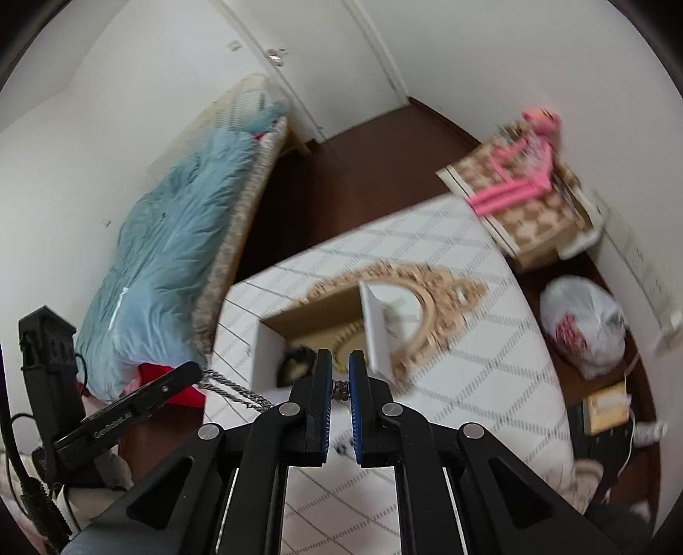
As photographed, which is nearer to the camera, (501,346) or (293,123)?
(501,346)

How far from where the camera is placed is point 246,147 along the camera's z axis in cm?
115.0

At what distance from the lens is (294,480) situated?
0.933 ft

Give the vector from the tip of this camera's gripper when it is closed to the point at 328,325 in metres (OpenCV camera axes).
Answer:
(-0.019, 0.017, 0.267)

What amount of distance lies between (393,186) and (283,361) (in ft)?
3.80

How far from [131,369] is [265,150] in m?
1.27

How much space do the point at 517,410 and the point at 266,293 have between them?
0.48 m

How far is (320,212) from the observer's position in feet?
4.77

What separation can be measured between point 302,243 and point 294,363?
104.2 cm

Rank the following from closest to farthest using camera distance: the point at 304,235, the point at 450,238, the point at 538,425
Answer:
the point at 538,425 → the point at 450,238 → the point at 304,235

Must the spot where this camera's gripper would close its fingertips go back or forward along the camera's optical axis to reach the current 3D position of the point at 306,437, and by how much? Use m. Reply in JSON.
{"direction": "back", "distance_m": 0.060}

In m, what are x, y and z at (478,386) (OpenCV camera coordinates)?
(0.157, 0.108, 0.253)

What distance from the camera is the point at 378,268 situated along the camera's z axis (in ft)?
1.38

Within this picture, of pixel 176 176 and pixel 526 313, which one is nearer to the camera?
pixel 526 313

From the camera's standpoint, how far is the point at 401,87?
1.74 meters

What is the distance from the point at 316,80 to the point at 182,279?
2.03 m

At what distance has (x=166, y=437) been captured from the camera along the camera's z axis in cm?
106.4

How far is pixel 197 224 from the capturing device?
743 millimetres

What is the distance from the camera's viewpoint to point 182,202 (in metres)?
1.36

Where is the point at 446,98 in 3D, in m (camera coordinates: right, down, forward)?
(0.609, -1.088, 1.112)

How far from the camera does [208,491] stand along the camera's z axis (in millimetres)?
42

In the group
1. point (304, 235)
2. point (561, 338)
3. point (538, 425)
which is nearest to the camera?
point (538, 425)

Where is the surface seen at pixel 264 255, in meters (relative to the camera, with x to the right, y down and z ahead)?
(-0.436, -0.205, 1.482)

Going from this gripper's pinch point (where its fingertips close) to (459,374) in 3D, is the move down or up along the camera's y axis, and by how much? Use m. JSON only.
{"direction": "down", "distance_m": 0.061}

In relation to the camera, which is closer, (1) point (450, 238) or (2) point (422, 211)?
(1) point (450, 238)

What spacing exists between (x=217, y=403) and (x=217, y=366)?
0.08 meters

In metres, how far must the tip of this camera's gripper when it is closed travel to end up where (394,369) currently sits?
0.21
